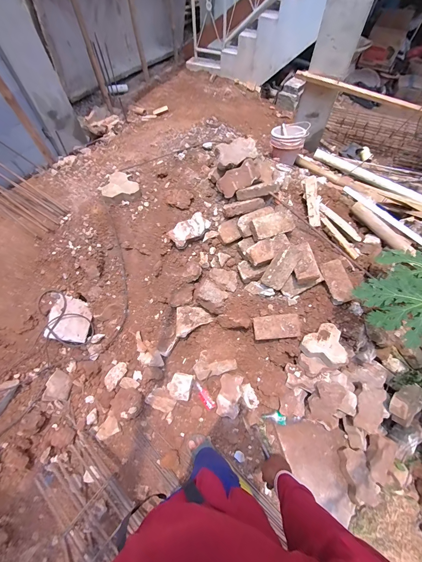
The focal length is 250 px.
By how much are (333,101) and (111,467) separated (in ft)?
9.78

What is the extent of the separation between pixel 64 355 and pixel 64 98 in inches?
86.47

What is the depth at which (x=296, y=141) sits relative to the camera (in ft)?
6.62

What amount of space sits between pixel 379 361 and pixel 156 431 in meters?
1.20

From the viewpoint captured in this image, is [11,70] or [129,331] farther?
[11,70]

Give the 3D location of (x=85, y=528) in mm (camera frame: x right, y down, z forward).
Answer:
(-519, 1021, 1034)

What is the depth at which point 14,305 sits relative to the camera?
1.31 meters

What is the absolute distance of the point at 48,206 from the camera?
1.40 m

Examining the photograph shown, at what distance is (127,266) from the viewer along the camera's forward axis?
1408 mm

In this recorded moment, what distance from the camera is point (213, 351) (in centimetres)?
131.0

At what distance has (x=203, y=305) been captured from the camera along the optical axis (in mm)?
1270

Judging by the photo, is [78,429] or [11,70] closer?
[78,429]

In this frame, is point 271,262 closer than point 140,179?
Yes

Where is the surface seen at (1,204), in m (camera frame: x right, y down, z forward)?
(-1.372, -0.499, 1.637)

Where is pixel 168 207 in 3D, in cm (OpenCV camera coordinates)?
(-23.1, -39.6, 134.8)

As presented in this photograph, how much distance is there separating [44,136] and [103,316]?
1.90 meters

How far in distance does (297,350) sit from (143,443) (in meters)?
0.90

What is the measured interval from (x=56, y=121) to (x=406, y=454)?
3.37m

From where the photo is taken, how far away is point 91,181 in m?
1.51

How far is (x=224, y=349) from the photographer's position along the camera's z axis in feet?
4.26

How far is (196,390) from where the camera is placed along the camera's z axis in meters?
1.34
